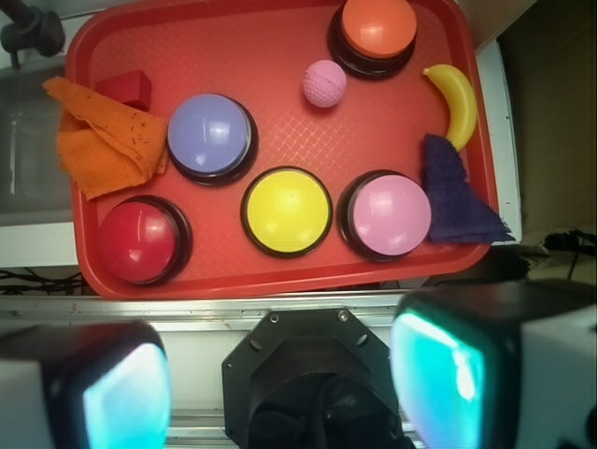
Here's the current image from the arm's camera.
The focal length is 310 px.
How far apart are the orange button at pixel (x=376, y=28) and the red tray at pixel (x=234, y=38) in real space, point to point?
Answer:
Roughly 5.6 inches.
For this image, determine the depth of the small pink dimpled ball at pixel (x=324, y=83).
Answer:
Roughly 10.9 inches.
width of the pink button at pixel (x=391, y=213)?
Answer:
Roughly 2.8 inches.
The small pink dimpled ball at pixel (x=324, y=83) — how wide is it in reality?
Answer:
Roughly 1.6 inches.
